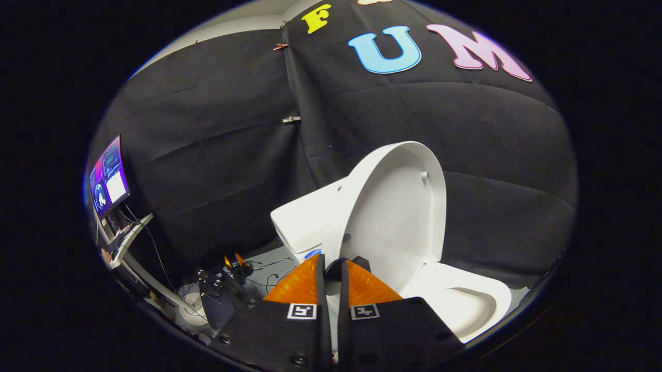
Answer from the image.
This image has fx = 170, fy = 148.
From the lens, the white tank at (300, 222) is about 23.7 cm away.
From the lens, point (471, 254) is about 53.5 cm away.
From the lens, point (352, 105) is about 76.8 cm away.
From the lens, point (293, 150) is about 108.0 cm away.
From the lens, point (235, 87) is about 70.9 cm away.
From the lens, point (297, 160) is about 112.0 cm away.
